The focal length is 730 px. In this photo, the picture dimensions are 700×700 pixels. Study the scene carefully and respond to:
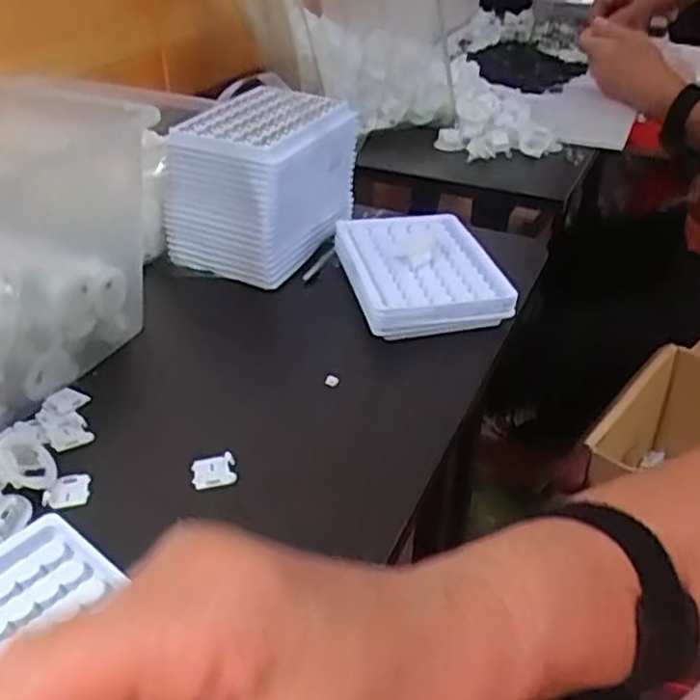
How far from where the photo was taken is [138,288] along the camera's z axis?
46.6 cm

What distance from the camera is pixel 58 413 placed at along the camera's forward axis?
1.351 feet

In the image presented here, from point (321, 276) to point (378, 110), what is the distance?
0.837 feet

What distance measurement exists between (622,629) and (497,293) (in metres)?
0.272

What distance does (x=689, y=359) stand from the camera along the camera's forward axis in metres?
0.707

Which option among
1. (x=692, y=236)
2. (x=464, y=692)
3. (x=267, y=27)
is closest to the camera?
(x=464, y=692)

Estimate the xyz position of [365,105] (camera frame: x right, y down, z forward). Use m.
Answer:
(0.016, -0.239, 0.710)

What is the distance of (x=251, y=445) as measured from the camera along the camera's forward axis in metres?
0.592

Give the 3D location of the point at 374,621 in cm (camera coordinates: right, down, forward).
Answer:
(0.6, 6.3, 16.7)

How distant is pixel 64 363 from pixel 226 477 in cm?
13.4

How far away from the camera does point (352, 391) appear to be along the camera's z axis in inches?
21.84

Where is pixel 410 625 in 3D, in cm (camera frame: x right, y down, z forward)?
(1.4, 6.5, 17.2)

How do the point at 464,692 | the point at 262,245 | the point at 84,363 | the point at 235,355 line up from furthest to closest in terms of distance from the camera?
the point at 235,355 > the point at 262,245 > the point at 84,363 > the point at 464,692

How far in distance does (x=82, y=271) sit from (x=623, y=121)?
2.552 ft

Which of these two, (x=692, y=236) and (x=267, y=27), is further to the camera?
(x=692, y=236)

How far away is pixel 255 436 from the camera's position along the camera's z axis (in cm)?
58.7

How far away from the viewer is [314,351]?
0.542 meters

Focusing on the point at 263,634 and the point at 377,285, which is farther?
the point at 377,285

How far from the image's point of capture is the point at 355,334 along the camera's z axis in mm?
532

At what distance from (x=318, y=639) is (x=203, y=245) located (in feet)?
1.355

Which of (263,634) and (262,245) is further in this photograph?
(262,245)

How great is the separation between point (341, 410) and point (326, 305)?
0.088m

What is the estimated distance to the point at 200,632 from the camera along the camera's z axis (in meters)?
0.152
